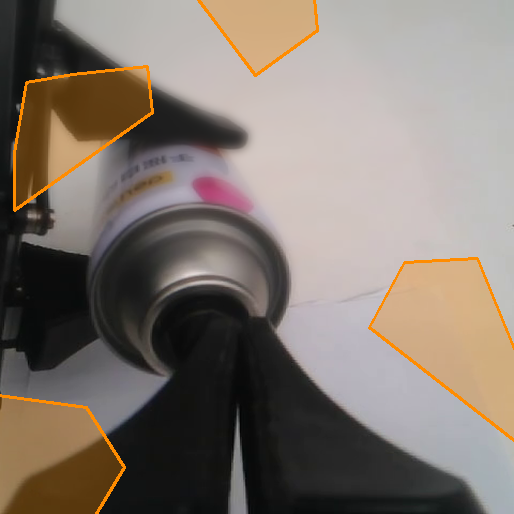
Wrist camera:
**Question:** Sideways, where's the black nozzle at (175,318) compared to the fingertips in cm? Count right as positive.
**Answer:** -1.5

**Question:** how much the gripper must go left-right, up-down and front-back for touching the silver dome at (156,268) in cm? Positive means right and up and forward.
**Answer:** -2.0, 1.8, 2.4

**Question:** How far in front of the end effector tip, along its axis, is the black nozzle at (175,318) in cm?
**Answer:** 1.5

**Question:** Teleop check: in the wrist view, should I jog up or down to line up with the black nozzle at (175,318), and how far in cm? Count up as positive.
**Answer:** 0.8

